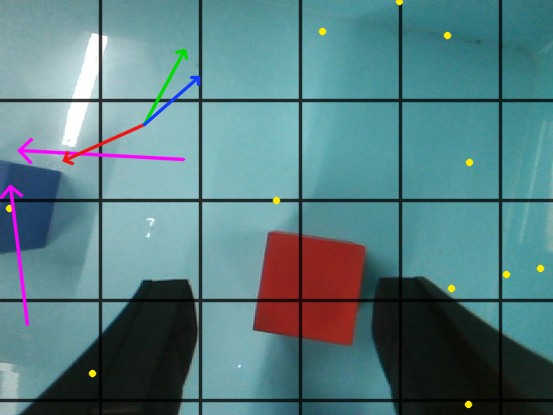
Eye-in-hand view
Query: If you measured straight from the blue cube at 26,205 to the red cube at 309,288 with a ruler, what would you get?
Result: 120 mm
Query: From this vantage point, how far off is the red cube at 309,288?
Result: 158 mm
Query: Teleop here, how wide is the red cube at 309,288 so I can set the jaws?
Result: 37 mm
